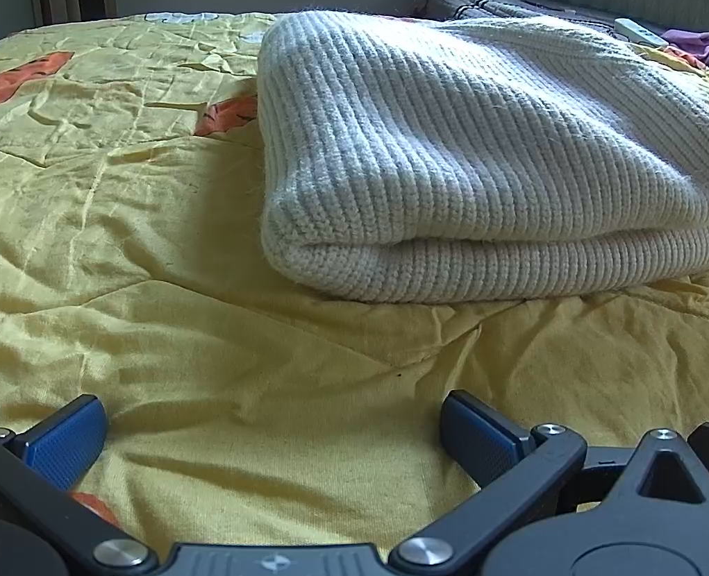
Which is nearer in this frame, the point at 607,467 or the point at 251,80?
the point at 607,467

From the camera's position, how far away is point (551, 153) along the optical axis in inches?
7.04

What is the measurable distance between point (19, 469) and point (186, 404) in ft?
0.24

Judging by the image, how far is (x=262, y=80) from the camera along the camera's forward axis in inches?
8.68

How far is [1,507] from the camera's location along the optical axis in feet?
0.21

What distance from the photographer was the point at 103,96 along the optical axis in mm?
349

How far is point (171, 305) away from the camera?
178mm

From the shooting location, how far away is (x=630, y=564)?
5.2 centimetres

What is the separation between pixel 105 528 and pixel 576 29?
31.2 cm

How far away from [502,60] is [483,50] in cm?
1.7

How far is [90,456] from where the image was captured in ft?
0.40

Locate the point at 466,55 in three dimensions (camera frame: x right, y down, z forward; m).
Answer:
(0.063, -0.122, 0.253)

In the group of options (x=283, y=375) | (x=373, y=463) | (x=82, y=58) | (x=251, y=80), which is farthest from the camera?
(x=82, y=58)

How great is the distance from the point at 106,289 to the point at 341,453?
110 mm

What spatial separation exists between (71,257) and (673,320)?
26.0 cm

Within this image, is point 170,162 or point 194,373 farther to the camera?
point 170,162

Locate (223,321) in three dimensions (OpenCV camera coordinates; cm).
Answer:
(-4.4, 1.2, 17.4)

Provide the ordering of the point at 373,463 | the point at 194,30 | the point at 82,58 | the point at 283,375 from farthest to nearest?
the point at 194,30 > the point at 82,58 > the point at 283,375 > the point at 373,463

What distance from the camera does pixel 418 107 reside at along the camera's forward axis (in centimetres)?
19.2

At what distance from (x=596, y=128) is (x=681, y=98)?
0.07 m

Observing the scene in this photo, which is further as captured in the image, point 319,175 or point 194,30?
point 194,30

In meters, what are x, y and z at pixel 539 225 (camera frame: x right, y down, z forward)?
(0.066, -0.022, 0.177)

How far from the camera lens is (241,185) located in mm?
249
